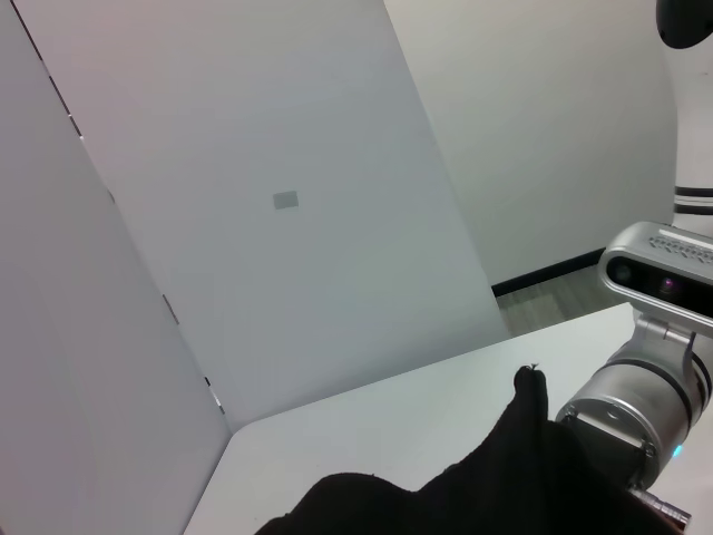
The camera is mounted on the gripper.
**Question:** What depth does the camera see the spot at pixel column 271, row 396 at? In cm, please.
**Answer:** Maybe 94.9 centimetres.

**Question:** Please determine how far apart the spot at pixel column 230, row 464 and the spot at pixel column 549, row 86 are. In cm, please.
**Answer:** Roughly 151.4 centimetres.

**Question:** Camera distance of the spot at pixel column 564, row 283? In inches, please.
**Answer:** 86.7 inches or so.

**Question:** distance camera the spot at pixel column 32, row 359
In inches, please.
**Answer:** 24.9 inches from the camera.

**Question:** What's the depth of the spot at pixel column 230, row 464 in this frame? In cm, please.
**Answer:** That's 86.3 centimetres.

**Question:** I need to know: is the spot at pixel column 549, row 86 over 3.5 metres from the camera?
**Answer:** No

